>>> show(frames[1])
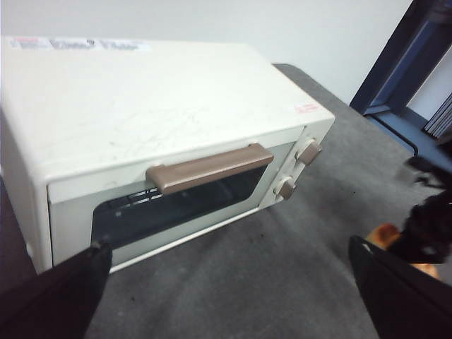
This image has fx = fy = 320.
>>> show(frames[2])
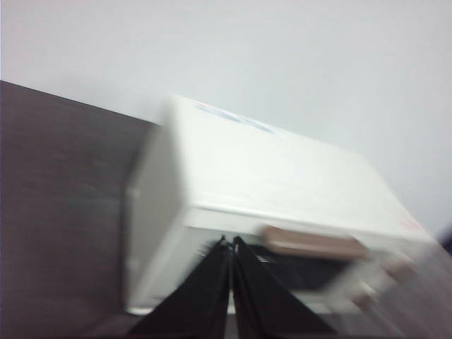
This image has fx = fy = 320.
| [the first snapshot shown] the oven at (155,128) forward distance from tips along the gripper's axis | 180 millimeters |
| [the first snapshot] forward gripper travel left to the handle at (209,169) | 168 millimeters |
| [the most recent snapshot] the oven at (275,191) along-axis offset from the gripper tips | 201 millimeters |
